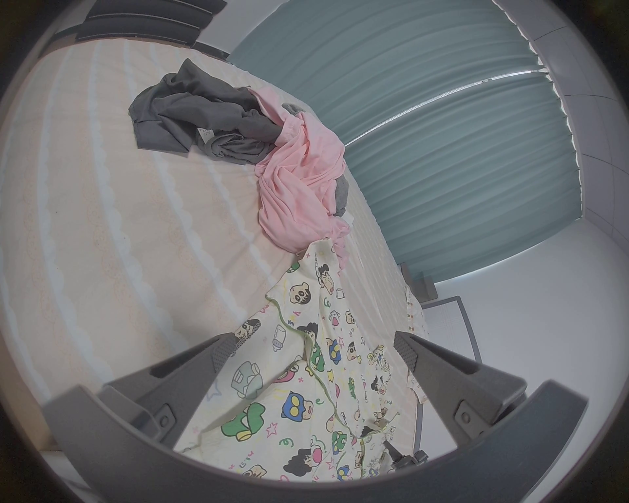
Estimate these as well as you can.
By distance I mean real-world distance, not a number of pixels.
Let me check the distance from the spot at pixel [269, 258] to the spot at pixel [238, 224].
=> I get 0.072 meters.
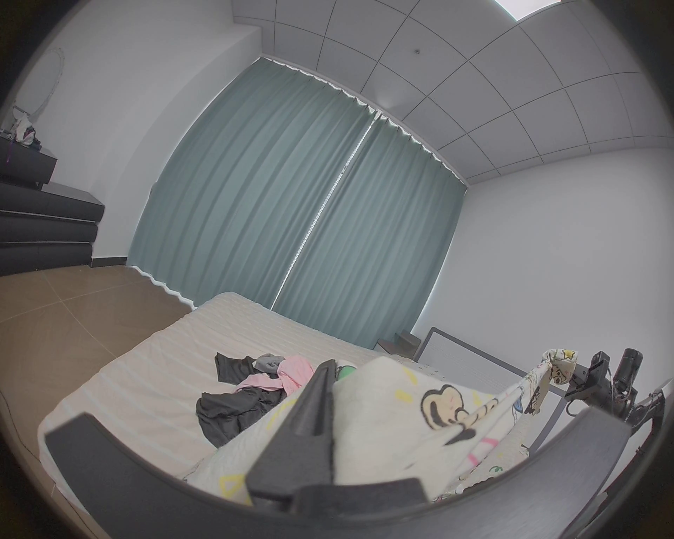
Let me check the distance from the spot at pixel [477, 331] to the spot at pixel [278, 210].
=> I get 2.122 meters.
